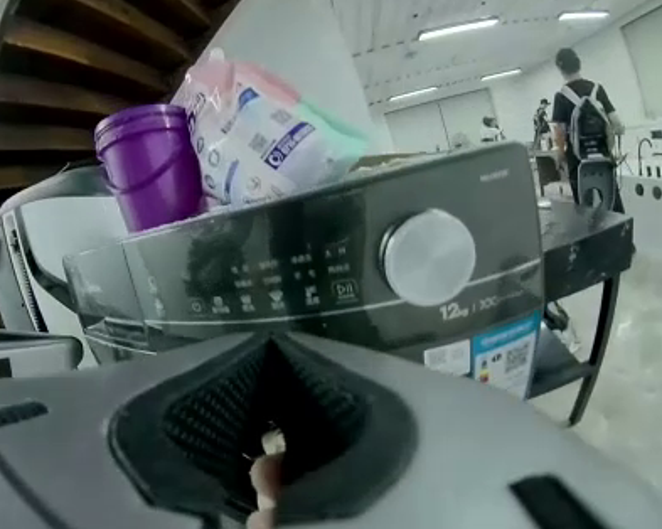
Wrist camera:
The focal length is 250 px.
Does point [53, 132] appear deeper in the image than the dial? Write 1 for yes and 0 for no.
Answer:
1
